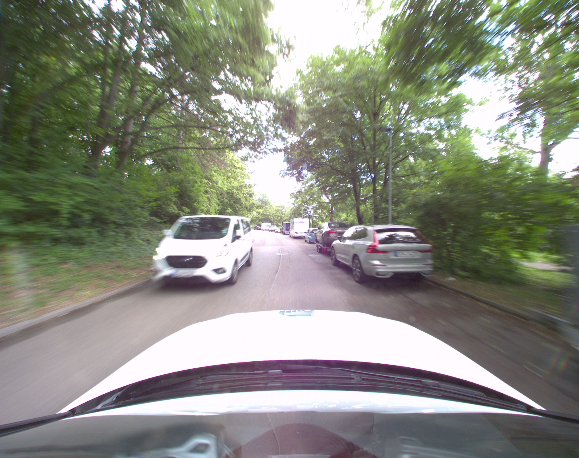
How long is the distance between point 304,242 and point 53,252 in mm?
19010

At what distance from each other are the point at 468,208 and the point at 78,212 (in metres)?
10.9

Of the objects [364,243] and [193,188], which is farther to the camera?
[193,188]

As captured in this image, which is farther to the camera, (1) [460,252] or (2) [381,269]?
(1) [460,252]

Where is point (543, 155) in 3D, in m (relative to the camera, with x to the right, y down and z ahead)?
(17.88, -5.05, 15.47)

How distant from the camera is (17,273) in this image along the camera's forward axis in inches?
181

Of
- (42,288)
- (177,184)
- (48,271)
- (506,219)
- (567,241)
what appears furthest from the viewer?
(177,184)

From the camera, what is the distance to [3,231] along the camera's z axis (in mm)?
4906

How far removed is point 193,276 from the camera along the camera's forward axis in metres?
5.63

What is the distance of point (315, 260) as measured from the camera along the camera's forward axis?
33.6ft

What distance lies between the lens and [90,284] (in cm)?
520

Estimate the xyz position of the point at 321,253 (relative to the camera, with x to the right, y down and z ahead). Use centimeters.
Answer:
(164, 152, 1272)

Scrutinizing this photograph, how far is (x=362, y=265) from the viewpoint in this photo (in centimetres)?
580

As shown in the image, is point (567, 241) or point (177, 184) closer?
point (567, 241)

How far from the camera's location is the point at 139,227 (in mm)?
10822

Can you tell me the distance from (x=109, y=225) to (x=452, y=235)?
37.6ft

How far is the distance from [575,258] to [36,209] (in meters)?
9.73

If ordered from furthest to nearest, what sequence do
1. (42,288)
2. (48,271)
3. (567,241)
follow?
(48,271)
(42,288)
(567,241)

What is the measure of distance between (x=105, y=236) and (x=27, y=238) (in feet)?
6.20

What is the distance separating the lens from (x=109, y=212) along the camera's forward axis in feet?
24.3

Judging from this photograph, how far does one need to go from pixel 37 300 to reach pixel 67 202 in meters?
2.87

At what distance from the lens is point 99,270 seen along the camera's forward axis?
5880 millimetres

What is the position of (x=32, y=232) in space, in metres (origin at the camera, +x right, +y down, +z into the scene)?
(-6.77, 0.12, 5.61)
